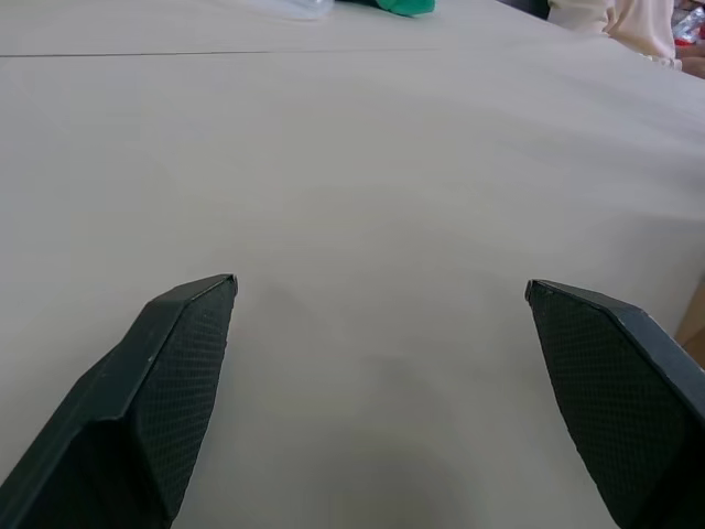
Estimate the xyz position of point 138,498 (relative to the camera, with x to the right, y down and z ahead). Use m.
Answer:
(-0.030, 0.033, 0.061)

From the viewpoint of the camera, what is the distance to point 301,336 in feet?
0.35

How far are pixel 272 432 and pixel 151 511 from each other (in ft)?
0.09

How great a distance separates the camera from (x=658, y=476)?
2.33 inches

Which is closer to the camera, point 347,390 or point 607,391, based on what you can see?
point 607,391

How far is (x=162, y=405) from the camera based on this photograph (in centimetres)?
6.3

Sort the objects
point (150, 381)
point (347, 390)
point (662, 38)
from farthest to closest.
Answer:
point (662, 38) → point (347, 390) → point (150, 381)

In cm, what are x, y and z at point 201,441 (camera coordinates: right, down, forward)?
(-2.7, 3.1, 7.6)

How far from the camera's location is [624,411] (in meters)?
0.07

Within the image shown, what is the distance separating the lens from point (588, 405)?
2.91 inches

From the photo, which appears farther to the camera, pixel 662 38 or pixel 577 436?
pixel 662 38

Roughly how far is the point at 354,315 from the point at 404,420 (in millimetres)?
31

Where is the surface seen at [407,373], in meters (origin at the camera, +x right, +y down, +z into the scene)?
(0.014, 0.026, 0.106)

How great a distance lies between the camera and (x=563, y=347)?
0.09 metres

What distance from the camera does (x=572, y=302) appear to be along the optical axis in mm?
83

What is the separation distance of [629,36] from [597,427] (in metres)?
0.91

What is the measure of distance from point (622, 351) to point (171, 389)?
2.80 inches

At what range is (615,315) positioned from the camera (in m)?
0.07

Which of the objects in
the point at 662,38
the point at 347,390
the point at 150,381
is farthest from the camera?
the point at 662,38

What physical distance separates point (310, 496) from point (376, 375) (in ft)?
0.11

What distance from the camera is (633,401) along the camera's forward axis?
64 mm

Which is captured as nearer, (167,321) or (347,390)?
(167,321)

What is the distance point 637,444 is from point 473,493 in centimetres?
3.4
